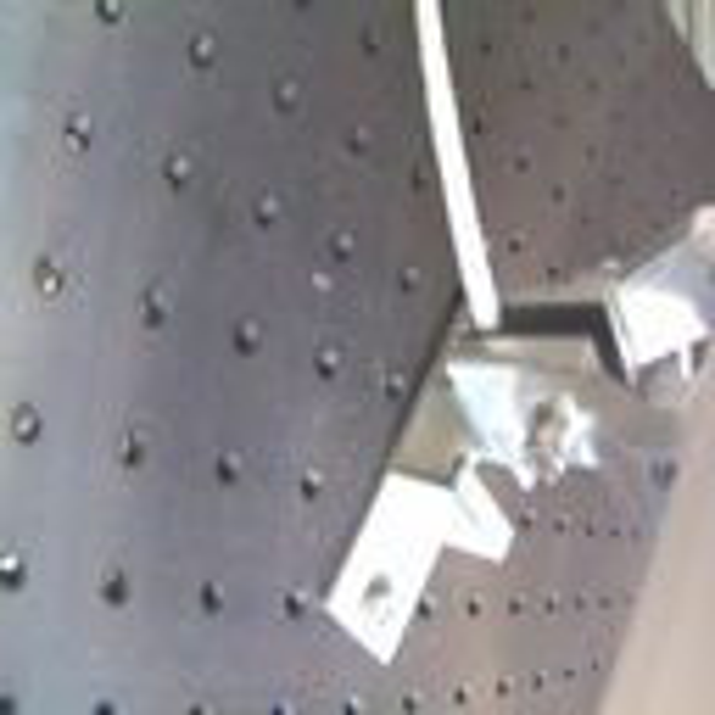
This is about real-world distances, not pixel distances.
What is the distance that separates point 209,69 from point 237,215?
0.092 ft

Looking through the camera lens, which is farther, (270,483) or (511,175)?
(511,175)

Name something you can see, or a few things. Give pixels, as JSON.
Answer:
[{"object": "cable", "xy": [460, 170]}]

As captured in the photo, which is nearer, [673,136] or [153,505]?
[153,505]

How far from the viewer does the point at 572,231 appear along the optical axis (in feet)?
0.755

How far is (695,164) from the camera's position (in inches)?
12.66

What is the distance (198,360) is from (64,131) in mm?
50

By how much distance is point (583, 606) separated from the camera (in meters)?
0.241

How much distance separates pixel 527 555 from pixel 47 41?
0.651ft

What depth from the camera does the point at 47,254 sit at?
0.115 m

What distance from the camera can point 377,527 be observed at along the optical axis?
0.165m

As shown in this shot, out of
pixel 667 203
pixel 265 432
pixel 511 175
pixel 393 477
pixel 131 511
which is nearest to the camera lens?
pixel 131 511

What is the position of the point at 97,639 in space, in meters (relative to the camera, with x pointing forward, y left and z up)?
(0.121, 0.058, -0.047)

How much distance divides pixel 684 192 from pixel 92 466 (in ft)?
1.068

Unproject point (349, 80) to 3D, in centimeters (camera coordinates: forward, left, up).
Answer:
(16.2, 0.1, 6.0)

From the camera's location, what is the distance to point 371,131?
0.167m

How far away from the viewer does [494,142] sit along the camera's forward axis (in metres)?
0.200

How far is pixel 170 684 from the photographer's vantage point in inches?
5.17
